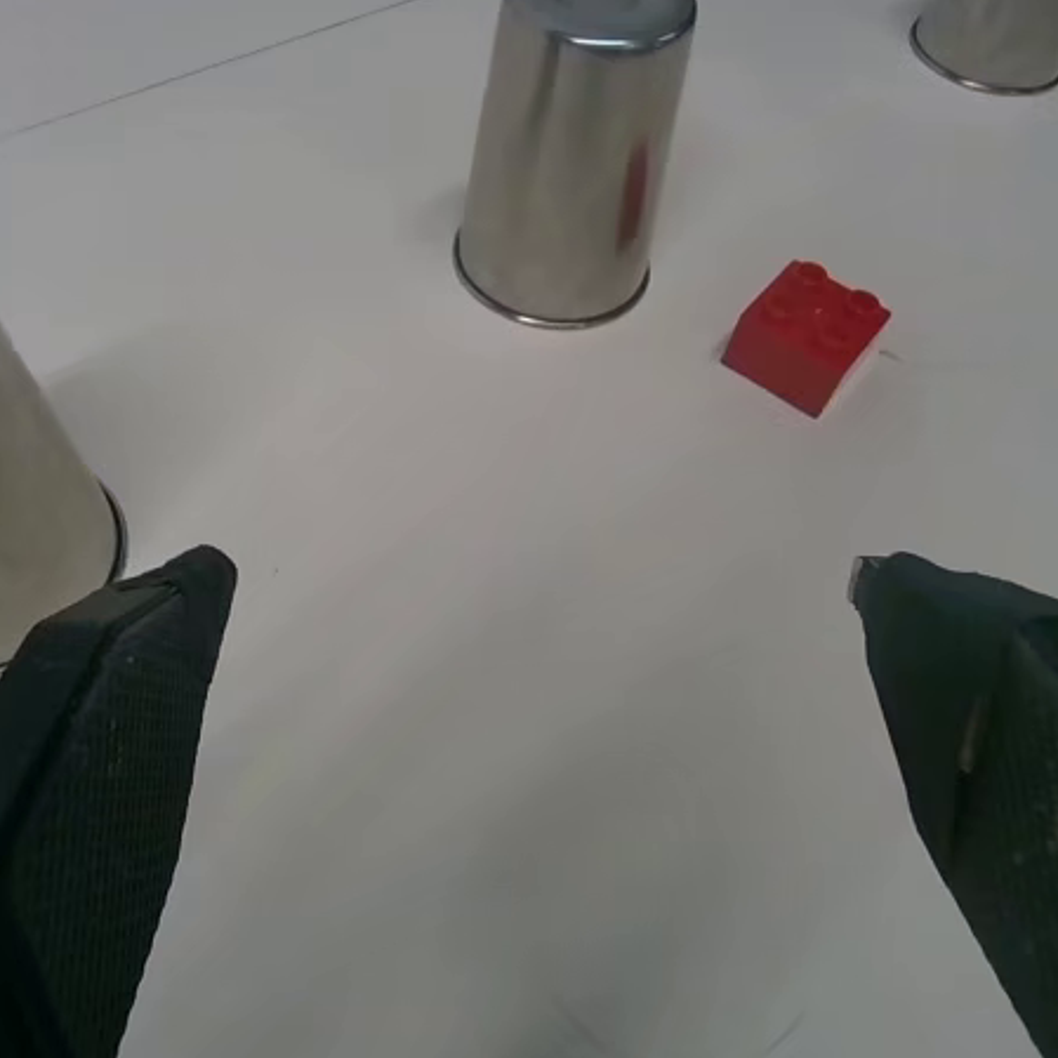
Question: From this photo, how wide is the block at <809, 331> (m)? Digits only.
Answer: 0.032

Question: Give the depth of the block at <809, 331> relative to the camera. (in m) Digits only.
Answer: 0.253

